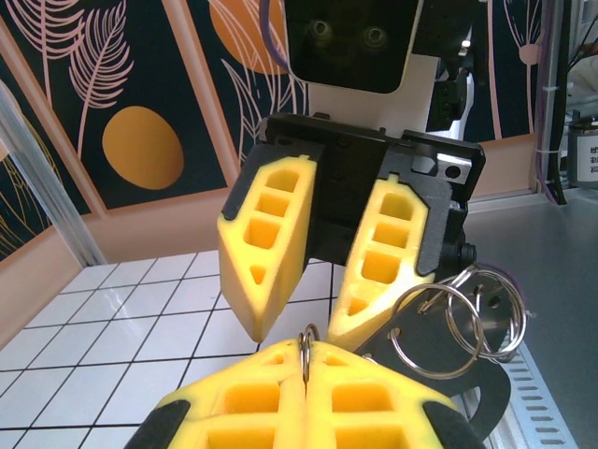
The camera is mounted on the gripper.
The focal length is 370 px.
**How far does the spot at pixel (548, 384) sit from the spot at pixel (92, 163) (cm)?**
approximately 87.8cm

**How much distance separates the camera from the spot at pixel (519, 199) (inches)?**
approximately 26.5in

